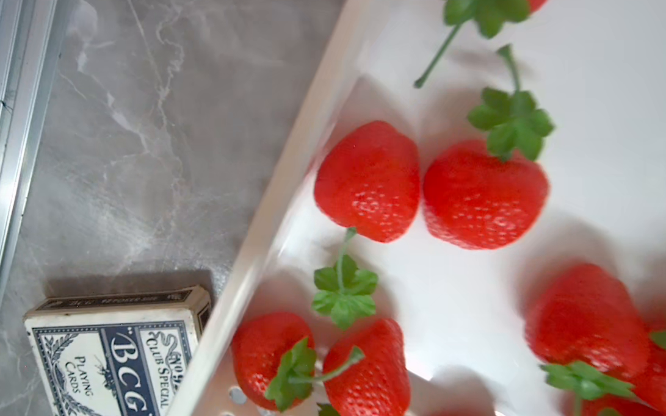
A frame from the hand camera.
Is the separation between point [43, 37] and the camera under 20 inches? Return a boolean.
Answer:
true
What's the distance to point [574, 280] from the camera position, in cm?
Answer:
17 centimeters
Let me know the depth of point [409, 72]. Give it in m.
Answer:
0.16 meters
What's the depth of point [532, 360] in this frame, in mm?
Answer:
193 millimeters
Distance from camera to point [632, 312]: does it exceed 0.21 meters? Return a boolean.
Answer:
false
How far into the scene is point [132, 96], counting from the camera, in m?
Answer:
0.17 meters
